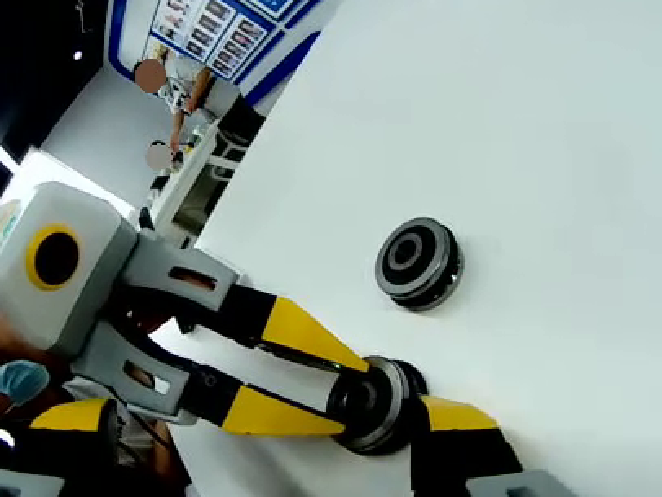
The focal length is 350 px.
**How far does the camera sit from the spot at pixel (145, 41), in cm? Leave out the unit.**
275.2

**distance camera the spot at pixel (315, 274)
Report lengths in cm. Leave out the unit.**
24.7

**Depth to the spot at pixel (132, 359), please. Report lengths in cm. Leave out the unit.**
12.9

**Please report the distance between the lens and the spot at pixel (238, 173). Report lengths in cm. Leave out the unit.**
61.4

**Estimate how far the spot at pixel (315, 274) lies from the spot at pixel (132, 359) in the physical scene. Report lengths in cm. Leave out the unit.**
14.3

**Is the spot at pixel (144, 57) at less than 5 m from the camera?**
yes

